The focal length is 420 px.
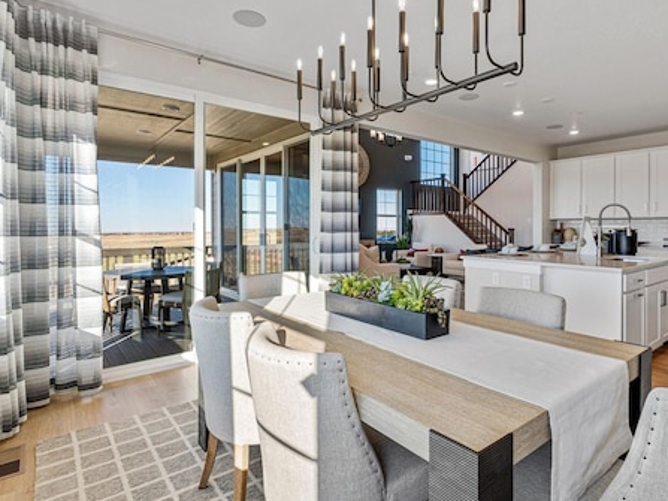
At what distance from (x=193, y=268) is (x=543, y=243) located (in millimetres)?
5860

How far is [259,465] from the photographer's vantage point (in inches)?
88.4

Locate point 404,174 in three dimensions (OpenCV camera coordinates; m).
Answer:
(2.04, -2.17, 11.73)

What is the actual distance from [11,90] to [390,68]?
2.83 meters

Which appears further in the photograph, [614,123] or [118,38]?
[614,123]

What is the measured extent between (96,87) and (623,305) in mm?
4281

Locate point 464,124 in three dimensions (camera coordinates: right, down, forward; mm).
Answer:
(1844, -1766, 5718)

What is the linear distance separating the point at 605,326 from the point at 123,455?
3512 millimetres

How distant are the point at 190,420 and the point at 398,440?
201cm

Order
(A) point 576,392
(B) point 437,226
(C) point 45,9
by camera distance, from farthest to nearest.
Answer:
1. (B) point 437,226
2. (C) point 45,9
3. (A) point 576,392

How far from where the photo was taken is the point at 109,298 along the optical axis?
384cm

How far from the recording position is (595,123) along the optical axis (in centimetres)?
555

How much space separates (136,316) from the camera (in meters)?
4.32

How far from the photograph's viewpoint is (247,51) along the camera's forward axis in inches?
141

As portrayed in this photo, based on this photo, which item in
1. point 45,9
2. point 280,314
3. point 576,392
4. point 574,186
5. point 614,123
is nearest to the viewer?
point 576,392

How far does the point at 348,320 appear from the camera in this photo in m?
2.10

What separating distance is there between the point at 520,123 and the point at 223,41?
4.21m

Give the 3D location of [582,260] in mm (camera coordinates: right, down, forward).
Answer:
(2318, 96, 3721)

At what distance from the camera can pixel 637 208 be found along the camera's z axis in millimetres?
6005

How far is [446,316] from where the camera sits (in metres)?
1.81

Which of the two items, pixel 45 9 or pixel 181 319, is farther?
pixel 181 319

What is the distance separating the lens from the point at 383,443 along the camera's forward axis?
1.49m
